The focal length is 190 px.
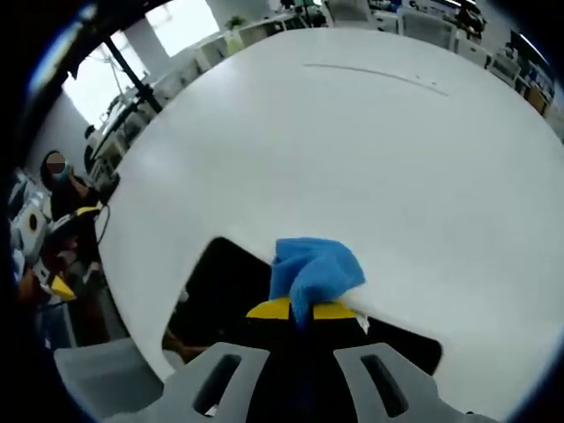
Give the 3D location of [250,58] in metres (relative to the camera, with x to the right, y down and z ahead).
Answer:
(-0.135, -0.514, 0.438)

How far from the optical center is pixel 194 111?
330mm

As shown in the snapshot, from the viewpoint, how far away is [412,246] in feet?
0.418

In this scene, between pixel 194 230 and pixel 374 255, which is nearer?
pixel 374 255

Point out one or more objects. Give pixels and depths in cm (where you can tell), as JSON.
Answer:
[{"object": "mirror", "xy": [220, 286]}, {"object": "blue cleaning cloth", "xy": [313, 270], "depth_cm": 9.7}]

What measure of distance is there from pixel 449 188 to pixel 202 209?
267 mm

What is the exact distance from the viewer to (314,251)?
4.44 inches

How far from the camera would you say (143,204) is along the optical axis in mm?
238

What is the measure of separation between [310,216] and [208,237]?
0.104 meters

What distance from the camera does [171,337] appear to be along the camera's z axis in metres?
0.133

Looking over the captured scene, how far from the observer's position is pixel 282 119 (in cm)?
22.7

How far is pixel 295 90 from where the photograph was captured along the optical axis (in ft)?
0.849

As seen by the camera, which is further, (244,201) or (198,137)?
(198,137)

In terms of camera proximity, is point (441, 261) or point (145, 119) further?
point (145, 119)

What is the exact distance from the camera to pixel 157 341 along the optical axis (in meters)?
0.137

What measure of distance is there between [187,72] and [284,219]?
4.764 m

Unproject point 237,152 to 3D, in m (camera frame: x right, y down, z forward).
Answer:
(-0.069, -0.080, 0.219)

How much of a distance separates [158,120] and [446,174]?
2.253ft
